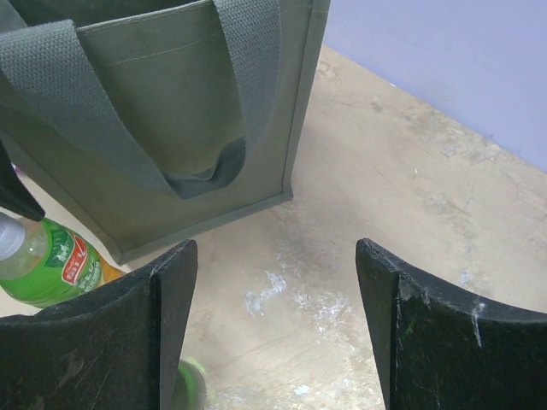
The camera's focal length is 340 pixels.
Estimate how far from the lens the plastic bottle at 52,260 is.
0.236 metres

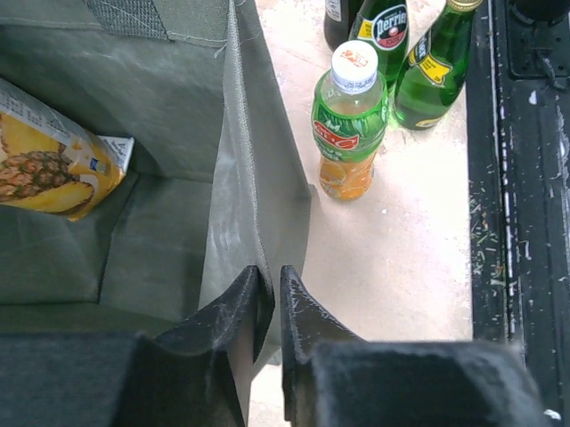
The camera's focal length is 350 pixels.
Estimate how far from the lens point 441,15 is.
0.297 metres

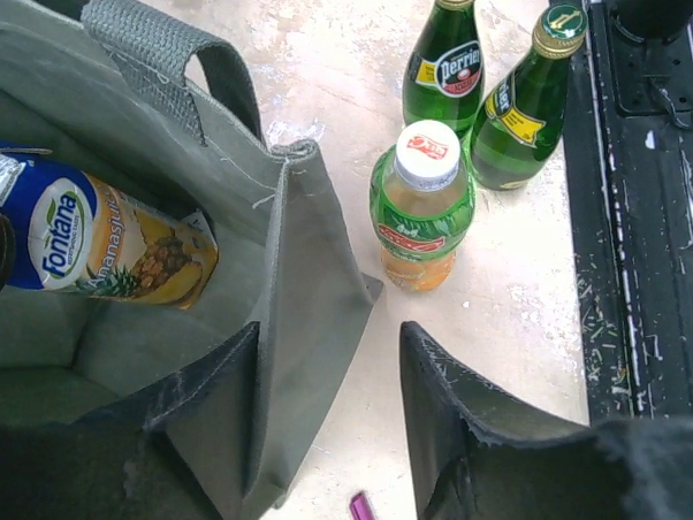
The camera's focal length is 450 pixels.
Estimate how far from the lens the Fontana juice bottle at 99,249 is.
0.278 metres

